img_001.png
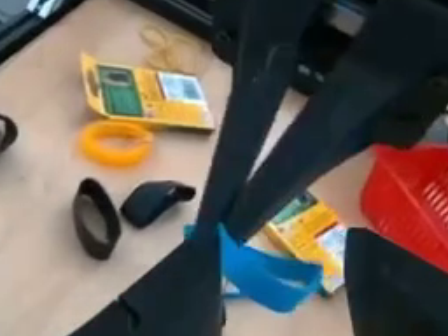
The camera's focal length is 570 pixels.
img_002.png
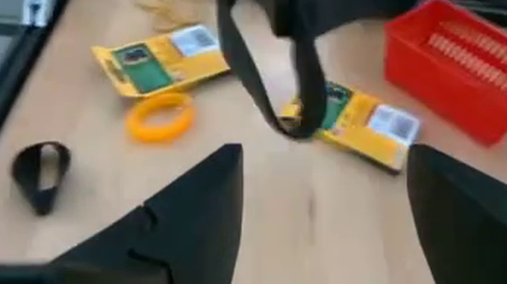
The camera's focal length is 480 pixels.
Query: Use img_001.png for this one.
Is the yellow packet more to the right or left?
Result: left
